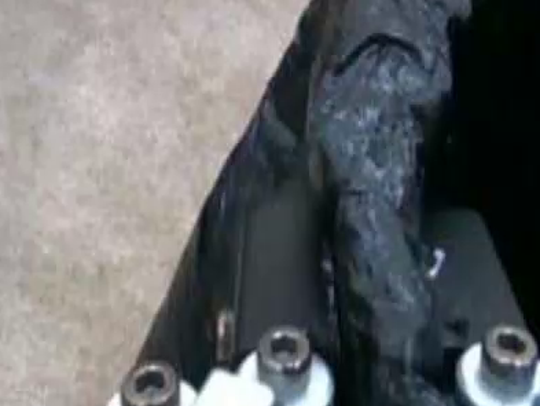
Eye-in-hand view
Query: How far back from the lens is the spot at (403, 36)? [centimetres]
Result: 11.3
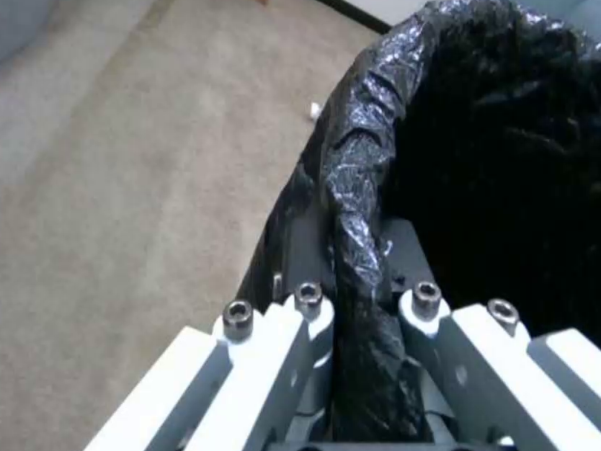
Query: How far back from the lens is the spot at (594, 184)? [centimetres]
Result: 19.5
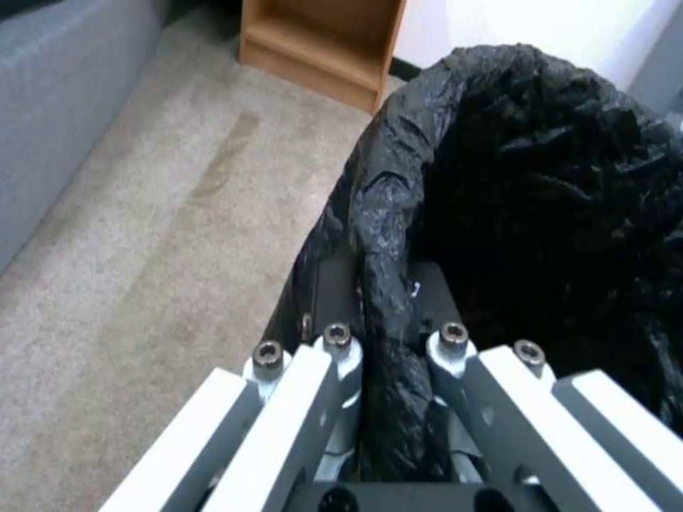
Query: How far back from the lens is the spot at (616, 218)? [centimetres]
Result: 19.5
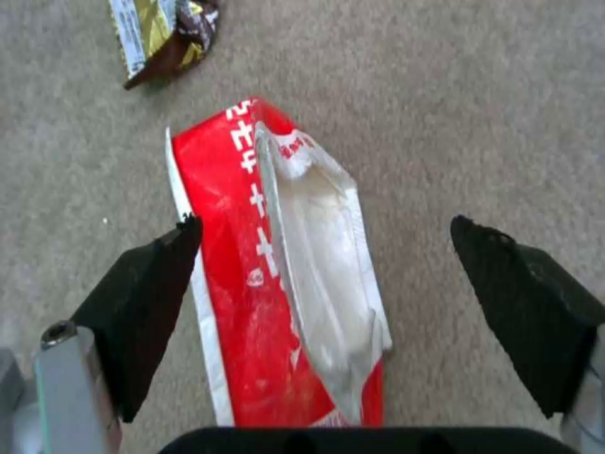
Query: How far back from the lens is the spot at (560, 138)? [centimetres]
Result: 17.0
